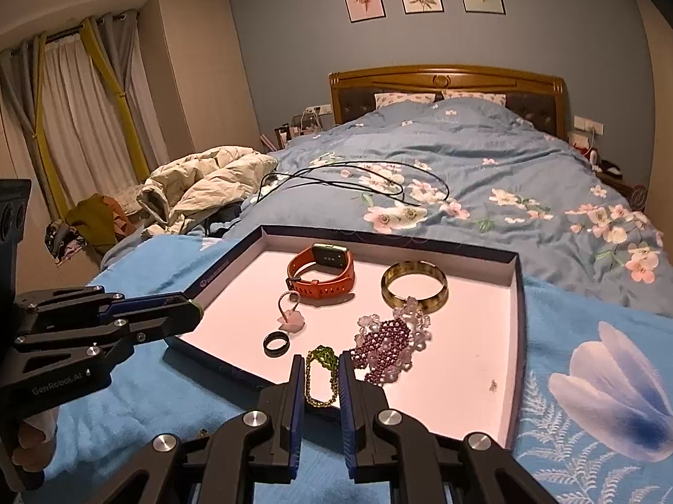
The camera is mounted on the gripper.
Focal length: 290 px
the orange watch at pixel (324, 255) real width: 6.9 cm
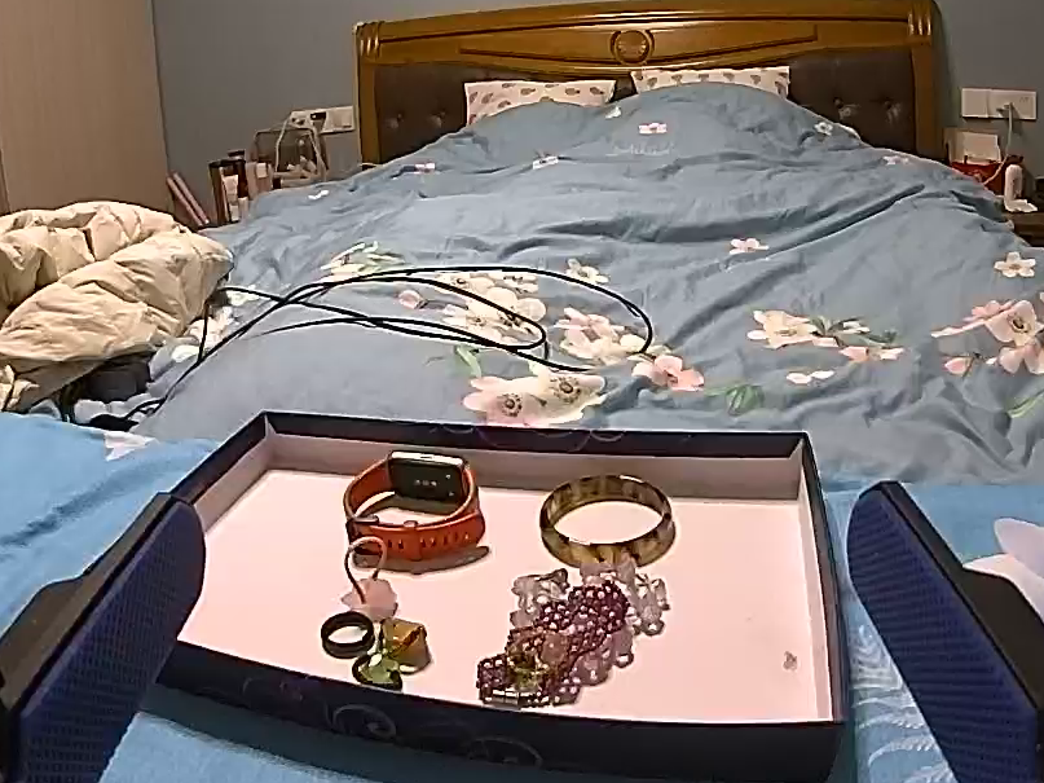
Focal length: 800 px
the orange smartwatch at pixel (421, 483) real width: 6.7 cm
